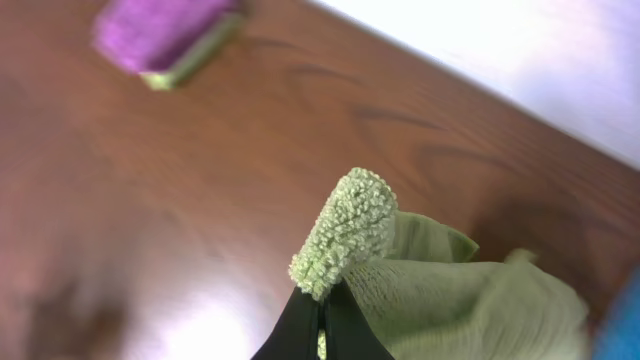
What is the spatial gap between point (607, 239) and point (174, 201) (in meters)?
0.488

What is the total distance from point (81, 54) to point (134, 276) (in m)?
0.383

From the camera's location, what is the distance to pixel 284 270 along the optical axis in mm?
373

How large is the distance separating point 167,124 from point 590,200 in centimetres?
51.9

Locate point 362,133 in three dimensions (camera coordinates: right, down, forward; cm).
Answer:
(5.5, -5.5, 39.7)

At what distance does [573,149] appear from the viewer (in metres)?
0.346

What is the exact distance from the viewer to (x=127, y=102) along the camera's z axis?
19.02 inches

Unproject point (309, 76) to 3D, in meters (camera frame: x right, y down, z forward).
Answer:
(-0.010, -0.136, 0.432)

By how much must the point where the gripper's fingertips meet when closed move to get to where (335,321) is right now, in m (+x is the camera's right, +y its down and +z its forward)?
(0.004, -0.006, -0.029)

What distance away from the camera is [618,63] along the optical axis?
0.347 m

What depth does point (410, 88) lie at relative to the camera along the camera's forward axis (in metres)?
0.400

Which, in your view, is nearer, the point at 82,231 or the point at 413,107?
the point at 413,107

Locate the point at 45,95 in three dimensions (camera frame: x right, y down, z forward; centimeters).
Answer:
(-44.0, -13.5, 52.0)

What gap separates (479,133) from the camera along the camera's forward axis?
369 mm

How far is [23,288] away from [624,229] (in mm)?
719

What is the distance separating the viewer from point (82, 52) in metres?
0.529

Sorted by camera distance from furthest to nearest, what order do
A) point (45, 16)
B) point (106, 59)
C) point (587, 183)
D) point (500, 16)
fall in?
point (45, 16) → point (106, 59) → point (500, 16) → point (587, 183)

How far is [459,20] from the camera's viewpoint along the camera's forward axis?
1.304 ft

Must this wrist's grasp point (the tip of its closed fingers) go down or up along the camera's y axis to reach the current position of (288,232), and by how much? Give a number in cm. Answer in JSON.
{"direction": "down", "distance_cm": 2.9}

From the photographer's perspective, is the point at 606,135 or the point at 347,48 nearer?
the point at 606,135

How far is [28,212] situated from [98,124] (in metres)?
0.160

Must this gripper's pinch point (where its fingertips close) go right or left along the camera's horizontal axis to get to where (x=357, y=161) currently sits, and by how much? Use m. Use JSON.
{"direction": "right", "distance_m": 0.049}

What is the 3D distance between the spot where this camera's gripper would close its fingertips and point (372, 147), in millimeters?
311

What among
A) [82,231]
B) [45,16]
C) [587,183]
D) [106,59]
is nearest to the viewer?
[587,183]

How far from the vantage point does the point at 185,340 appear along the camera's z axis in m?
0.376

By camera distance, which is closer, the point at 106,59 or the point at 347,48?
the point at 347,48

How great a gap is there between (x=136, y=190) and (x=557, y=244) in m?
0.506
